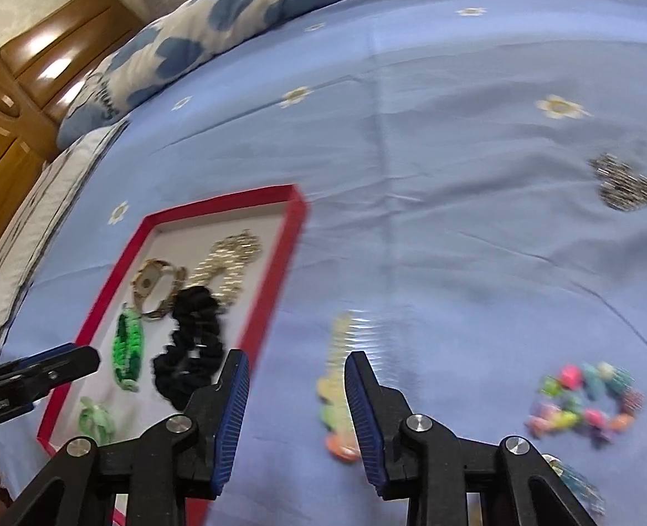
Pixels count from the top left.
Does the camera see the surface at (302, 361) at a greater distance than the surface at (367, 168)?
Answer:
no
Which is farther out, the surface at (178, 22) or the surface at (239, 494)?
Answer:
The surface at (178, 22) is more distant.
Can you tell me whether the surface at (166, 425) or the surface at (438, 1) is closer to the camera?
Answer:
The surface at (166, 425), I think.
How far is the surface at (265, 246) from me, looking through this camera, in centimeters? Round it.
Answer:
Roughly 28 centimeters.
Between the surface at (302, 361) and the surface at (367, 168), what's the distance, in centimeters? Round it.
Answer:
roughly 17 centimeters
